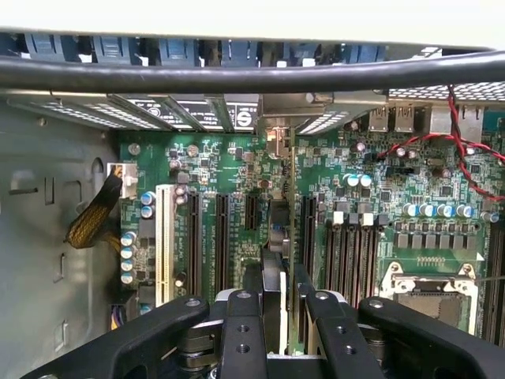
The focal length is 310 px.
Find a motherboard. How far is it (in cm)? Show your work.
Location: (395, 227)
Endpoints: (120, 212), (490, 236)
Span in pixels = sqrt((490 - 120)^2 + (236 - 212)^2) = 371 px
Actual span: about 27.5 cm
Distance = focal length * actual span / span in pixels = 310 * 27.5 / 371 = 23.0 cm
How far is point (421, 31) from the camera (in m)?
0.071
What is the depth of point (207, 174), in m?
0.224
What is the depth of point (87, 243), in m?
0.166
